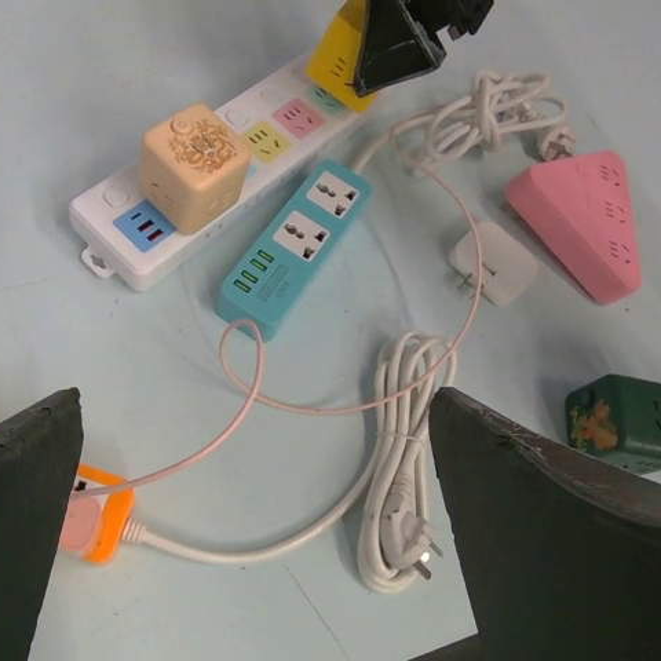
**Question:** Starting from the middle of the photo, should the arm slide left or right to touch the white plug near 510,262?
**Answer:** Right

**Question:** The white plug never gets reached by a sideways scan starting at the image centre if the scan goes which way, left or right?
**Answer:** Left

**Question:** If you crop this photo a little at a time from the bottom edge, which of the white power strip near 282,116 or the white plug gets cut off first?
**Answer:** The white plug

